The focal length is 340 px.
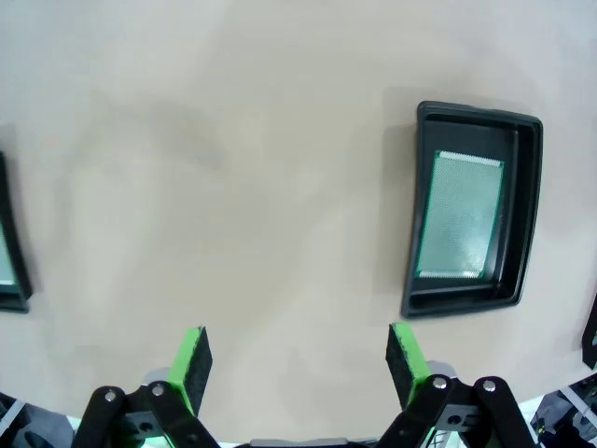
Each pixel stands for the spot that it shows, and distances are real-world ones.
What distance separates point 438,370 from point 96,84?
333mm

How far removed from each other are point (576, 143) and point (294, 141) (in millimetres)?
326

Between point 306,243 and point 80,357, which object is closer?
point 306,243

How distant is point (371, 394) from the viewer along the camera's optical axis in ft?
1.155

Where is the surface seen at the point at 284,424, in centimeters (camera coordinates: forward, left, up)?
(35.9, 1.8, -23.6)

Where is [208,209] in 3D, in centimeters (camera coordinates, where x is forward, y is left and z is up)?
(28.8, 7.9, 1.7)

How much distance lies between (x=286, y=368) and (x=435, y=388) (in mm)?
268

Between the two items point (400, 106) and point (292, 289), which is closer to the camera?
point (400, 106)

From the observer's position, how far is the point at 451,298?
0.305 metres

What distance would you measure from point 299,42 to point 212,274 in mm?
221

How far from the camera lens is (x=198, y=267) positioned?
0.988 feet

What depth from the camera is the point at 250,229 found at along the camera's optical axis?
0.294 m

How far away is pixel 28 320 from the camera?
31.0 centimetres

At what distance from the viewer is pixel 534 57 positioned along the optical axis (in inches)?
10.20

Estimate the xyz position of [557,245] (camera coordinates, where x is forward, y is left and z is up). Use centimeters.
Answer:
(31.6, -30.7, -2.0)

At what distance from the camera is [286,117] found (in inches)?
10.67

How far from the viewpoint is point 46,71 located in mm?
241

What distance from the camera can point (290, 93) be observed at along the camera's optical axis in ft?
0.872

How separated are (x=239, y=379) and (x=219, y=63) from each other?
314 millimetres

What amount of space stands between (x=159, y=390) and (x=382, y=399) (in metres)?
0.333
